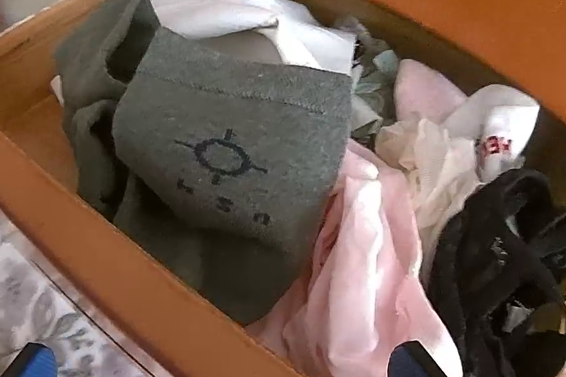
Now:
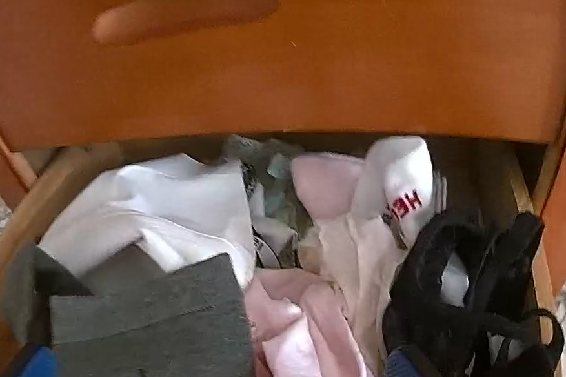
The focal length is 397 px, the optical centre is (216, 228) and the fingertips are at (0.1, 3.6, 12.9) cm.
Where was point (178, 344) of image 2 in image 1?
[276, 127]
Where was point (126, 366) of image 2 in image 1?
[214, 120]
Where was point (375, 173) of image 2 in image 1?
[478, 110]
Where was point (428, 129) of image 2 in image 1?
[544, 101]
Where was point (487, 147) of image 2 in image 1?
out of view
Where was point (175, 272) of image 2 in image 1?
[296, 66]
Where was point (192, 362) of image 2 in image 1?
[282, 151]
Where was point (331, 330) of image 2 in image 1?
[392, 212]
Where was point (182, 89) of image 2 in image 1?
out of view
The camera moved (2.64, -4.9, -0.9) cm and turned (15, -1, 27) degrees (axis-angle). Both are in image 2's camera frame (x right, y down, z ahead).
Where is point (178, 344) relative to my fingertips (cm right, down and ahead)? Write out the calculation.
Match in image 1: (276, 127)
Lens distortion: small
With the camera's turn undone = (276, 127) rotated by (-15, 1, -27) degrees = (253, 212)
Disparity in y = 212 − 344 = -132 px
Pixels from centre = 212 − 228 = -16 px
Depth = (focal length × move down − pixels from centre × move ahead) ÷ disparity = (397 × (-4.9) − (-16) × (-0.9)) ÷ (-132) = (-1945.3 − 14.4) ÷ (-132) = -1959.7 ÷ (-132) = 14.8 cm
Right of the camera = (x − centre x) × depth ÷ focal length = (178 − 216) × 14.8 ÷ 397 = -1.4 cm
Down from the camera = (y − centre y) × depth ÷ focal length = (344 − 228) × 14.8 ÷ 397 = 4.3 cm
From the fingertips = (right, down, depth) − fingertips = (-1.4, 4.3, 14.8) − (0.1, 3.6, 12.9) = (-1.5, 0.7, 1.9) cm
Between the fingers? no
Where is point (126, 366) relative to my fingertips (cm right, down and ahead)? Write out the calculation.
Match in image 1: (214, 120)
Lens distortion: too large to triangulate
Estimated depth ≈ 14.0 cm
Right of the camera ≈ -3.4 cm
Down from the camera ≈ 5.2 cm
From the fingertips = (right, down, depth) − fingertips = (-3.4, 5.2, 14.0) − (0.1, 3.6, 12.9) = (-3.5, 1.6, 1.1) cm
Between the fingers? maybe
